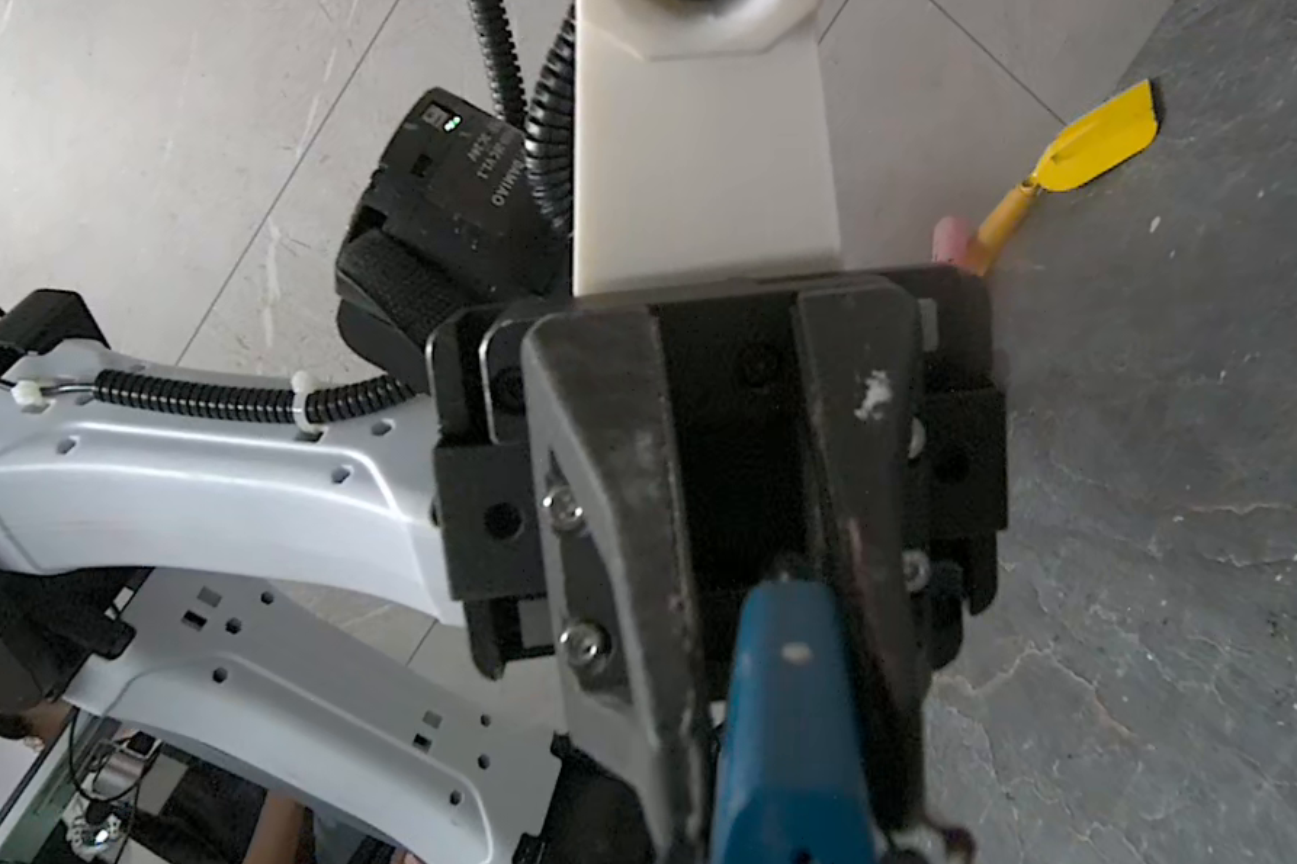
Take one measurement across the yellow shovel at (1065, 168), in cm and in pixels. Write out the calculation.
True size ≈ 15.1 cm
Opposite edges: (972, 241), (1153, 101)
Size in the image = √((1153 - 972)² + (241 - 101)²) = 229 px
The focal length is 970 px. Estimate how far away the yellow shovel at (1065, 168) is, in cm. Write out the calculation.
Depth = focal length · true size / size in the image = 970 · 15.1 / 229 = 64.0 cm
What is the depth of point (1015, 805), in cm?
41.4
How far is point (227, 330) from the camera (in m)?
0.693
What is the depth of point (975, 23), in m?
0.749
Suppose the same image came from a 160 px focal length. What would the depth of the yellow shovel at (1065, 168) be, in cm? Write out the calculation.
Depth = focal length · true size / size in the image = 160 · 15.1 / 229 = 10.6 cm
